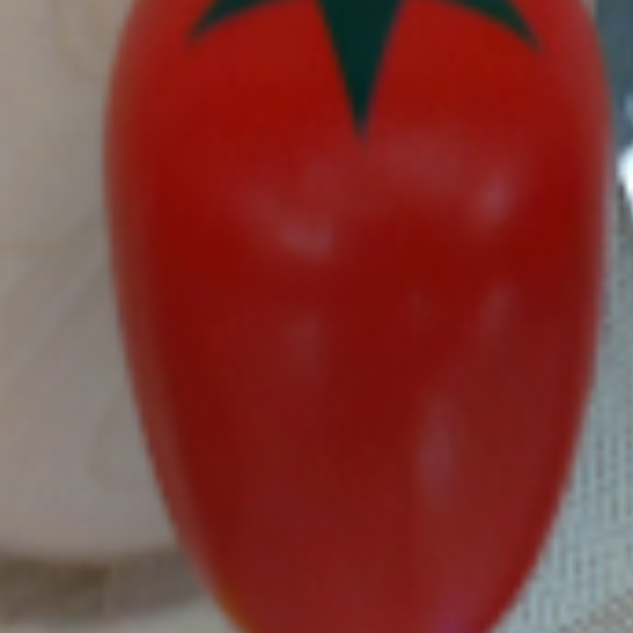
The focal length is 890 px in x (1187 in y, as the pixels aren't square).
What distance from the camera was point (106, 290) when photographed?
0.129 meters

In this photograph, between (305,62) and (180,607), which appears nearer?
(305,62)

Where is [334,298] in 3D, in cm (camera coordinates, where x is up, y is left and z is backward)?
(0.1, -0.2, -7.4)

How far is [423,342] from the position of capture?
7.5 cm

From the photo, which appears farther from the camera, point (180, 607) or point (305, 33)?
point (180, 607)

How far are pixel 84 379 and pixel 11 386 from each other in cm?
1.1

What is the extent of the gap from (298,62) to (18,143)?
0.196 feet

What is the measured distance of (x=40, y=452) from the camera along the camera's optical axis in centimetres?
14.0

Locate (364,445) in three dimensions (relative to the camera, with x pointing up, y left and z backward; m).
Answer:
(-0.009, -0.004, -0.079)

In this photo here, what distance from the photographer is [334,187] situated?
7.3 cm

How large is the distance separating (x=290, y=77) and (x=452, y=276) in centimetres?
1.8

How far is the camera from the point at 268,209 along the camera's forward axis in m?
0.074

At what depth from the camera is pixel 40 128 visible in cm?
12.0

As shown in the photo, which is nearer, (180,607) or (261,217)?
(261,217)

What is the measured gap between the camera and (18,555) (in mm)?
144

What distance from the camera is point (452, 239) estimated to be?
7.4 cm
